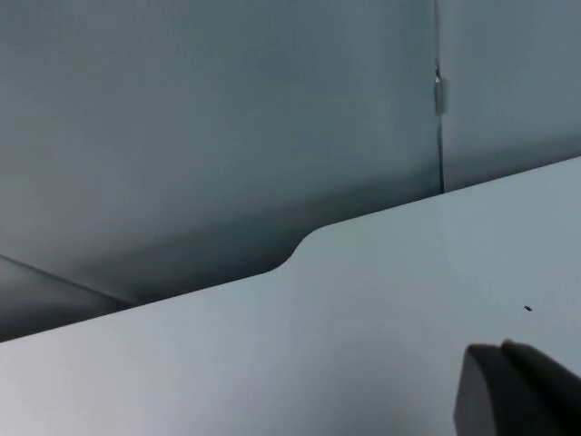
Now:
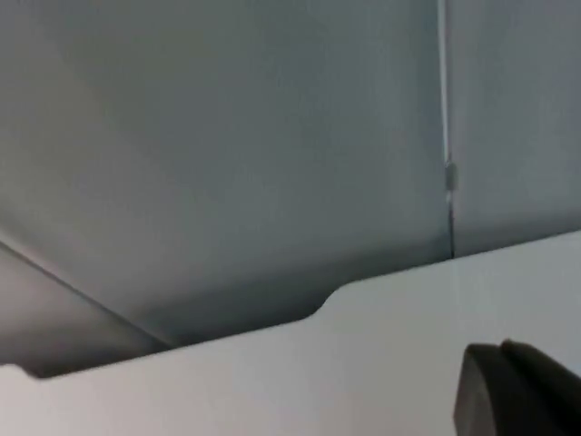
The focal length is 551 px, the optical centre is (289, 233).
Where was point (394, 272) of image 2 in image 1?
[372, 211]
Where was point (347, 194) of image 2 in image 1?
[313, 123]
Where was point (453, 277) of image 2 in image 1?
[441, 216]
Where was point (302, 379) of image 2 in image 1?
[270, 340]
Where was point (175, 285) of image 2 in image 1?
[115, 239]
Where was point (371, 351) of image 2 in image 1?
[348, 305]
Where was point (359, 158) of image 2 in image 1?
[328, 75]
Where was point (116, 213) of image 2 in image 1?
[20, 158]
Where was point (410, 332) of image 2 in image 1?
[393, 283]
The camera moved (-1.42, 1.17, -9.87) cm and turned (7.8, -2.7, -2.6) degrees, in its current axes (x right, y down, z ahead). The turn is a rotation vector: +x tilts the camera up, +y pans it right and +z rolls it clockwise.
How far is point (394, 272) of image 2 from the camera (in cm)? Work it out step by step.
In image 1: (372, 211)
Lens distortion: small
Corrected for the turn = (372, 211) rotated by (-7.8, 2.7, 2.6) degrees = (398, 291)
Disparity in y = 291 - 272 = 19 px
Pixels from centre = 291 - 233 = 58 px
Depth = (focal length × move down - pixels from centre × move ahead) / disparity = (551 × 1.17 - 58 × (-9.87)) / 19 = (644.67 - (-572.46)) / 19 = 1217.13 / 19 = 64.1 cm
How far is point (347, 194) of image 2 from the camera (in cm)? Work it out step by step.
In image 1: (313, 123)
Lens distortion: small
Corrected for the turn = (313, 123) rotated by (-7.8, 2.7, 2.6) degrees = (342, 201)
Disparity in y = 201 - 194 = 7 px, too small to triangulate
Estimated depth ≈ 52.0 cm
